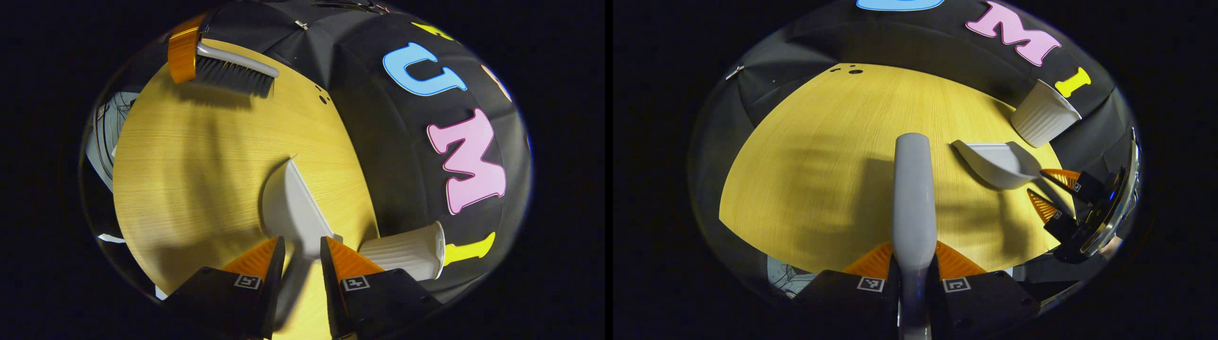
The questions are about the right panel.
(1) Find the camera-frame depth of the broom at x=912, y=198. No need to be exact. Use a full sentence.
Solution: The range from the camera to the broom at x=912, y=198 is 0.12 m.
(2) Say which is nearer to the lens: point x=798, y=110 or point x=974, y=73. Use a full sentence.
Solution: The nearer to the camera, of point x=798, y=110 and point x=974, y=73, is point x=798, y=110.
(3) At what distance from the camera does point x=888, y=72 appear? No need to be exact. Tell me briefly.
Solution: The camera sees point x=888, y=72 at a depth of 0.44 m.
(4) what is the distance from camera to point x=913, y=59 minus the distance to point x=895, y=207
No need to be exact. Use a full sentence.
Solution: The depth gap between point x=895, y=207 and the farther point x=913, y=59 is 0.32 m.
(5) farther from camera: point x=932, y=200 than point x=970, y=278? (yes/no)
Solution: Yes
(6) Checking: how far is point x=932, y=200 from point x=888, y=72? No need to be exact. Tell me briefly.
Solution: Going straight from point x=932, y=200 to point x=888, y=72 covers 0.56 m.
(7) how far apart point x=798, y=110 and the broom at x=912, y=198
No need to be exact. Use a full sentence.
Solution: The distance from point x=798, y=110 to the broom at x=912, y=198 is 0.37 m.
